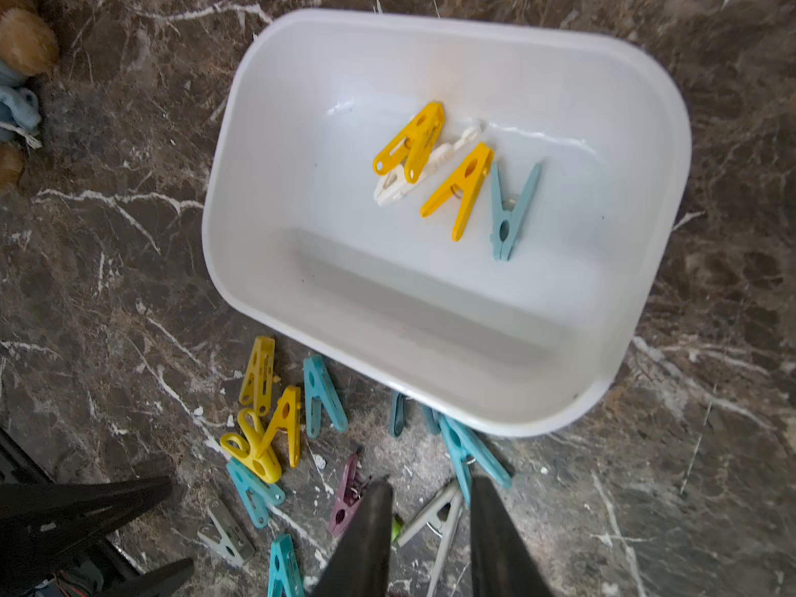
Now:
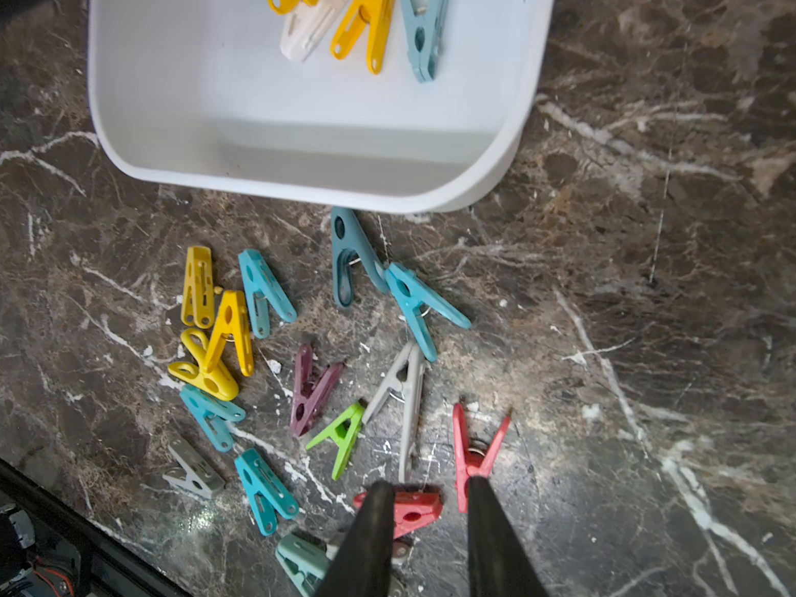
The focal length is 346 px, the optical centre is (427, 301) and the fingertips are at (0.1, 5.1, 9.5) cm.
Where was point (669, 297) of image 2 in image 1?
[696, 511]
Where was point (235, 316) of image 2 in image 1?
[291, 412]
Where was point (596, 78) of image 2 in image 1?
[657, 303]
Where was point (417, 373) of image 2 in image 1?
[457, 515]
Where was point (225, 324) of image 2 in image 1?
[282, 419]
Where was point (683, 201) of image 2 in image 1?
[720, 433]
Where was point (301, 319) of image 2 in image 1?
[351, 428]
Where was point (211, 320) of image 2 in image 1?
[268, 410]
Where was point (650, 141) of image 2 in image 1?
[698, 372]
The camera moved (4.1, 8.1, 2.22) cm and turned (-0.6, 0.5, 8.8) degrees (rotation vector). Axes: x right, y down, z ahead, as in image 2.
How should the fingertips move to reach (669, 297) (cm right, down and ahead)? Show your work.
Same point in image 1: (696, 511)
Lens distortion: small, but non-square pixels can throw off triangulation
Depth by eye ≈ 16.3 cm
Right of the camera = (x − centre x) × depth / focal length = (669 − 427) × 16.3 / 346 = 11.4 cm
Down from the camera = (y − centre y) × depth / focal length = (297 − 301) × 16.3 / 346 = -0.2 cm
From the fingertips = (right, down, depth) − fingertips = (11.4, -0.2, 16.3) − (0.1, 5.1, 9.5) = (11.3, -5.3, 6.8) cm
Would the fingertips close on that exact spot? no
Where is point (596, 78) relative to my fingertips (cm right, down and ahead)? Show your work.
Same point in image 1: (657, 303)
Lens distortion: small, but non-square pixels can throw off triangulation
Depth by eye ≈ 16.7 cm
Right of the camera ≈ 8.2 cm
Down from the camera ≈ -10.1 cm
From the fingertips = (right, down, depth) − fingertips = (8.2, -10.1, 16.7) − (0.1, 5.1, 9.5) = (8.1, -15.2, 7.2) cm
Would the fingertips close on that exact spot? no
